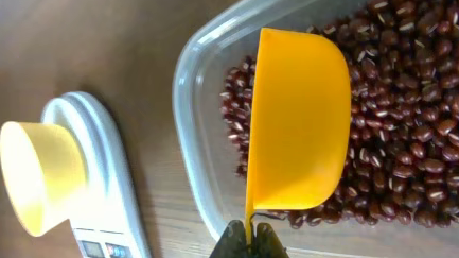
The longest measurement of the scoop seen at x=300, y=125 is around 2.2 in.
